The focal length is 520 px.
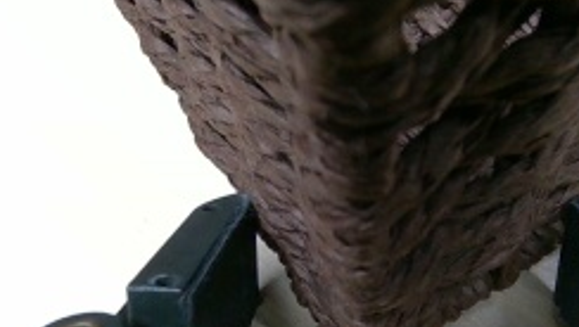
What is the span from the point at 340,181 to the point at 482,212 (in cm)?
2.9

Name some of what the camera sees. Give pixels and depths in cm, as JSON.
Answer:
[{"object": "basket", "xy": [425, 122], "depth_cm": 4.0}]

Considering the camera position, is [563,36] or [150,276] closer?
[563,36]

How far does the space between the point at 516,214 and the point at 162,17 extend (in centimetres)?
5.9

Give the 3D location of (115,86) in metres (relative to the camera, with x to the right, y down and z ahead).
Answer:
(-0.044, -0.019, 0.140)

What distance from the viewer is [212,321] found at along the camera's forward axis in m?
0.070

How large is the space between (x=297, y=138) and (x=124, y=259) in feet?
0.269

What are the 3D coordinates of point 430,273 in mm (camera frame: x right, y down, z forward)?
(18, 14, 63)

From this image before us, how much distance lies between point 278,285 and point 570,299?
0.173 ft

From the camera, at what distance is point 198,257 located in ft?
0.234

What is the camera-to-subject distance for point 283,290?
9.7cm

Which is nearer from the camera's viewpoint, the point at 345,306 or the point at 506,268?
the point at 345,306

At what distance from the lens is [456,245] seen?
0.062m

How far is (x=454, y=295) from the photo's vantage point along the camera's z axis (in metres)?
0.077

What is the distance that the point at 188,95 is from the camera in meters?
0.094

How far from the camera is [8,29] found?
15.6 cm

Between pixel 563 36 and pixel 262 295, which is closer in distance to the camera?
pixel 563 36

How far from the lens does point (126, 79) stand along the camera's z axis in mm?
141
